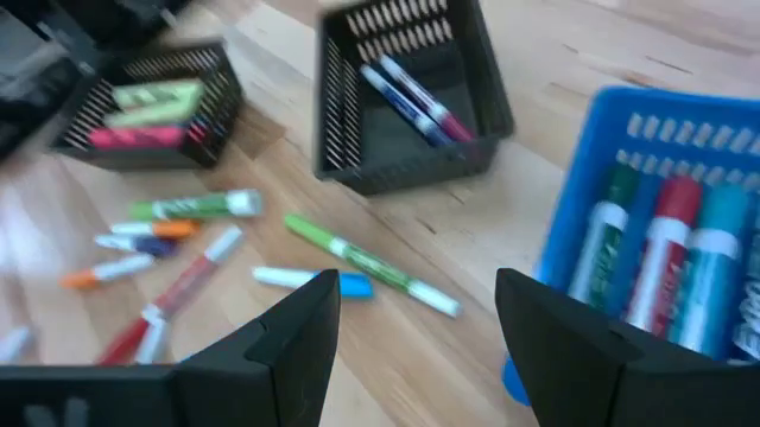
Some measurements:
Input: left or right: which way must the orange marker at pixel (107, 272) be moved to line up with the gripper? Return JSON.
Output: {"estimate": "right"}
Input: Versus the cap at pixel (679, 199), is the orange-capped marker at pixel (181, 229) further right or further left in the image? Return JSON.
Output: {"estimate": "left"}
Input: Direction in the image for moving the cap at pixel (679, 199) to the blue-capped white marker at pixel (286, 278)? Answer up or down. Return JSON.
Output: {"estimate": "down"}
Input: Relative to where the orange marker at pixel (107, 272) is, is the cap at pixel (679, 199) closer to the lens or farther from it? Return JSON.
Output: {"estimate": "closer"}
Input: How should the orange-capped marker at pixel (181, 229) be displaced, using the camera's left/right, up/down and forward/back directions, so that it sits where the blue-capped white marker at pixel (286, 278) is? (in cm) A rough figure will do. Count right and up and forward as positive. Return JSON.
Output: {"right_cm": 9, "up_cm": -3, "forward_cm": -5}
